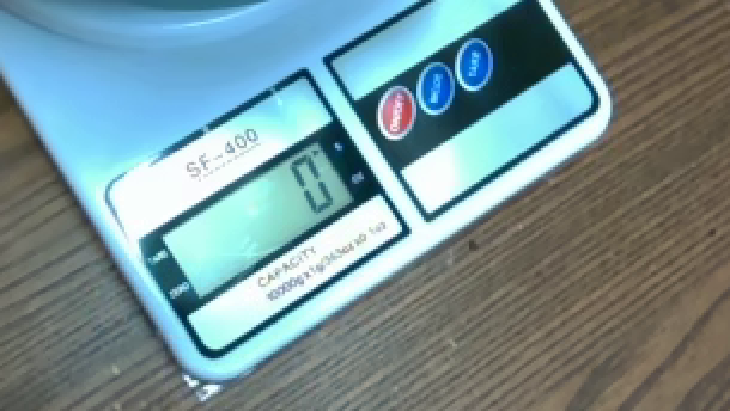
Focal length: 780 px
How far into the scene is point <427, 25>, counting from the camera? approx. 23.5 cm
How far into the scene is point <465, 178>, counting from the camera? approx. 23.1 cm
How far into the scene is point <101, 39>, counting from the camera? approx. 20.7 cm
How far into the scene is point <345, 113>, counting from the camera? approx. 22.4 cm
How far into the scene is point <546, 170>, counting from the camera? approx. 24.0 cm
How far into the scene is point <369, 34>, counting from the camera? approx. 23.0 cm
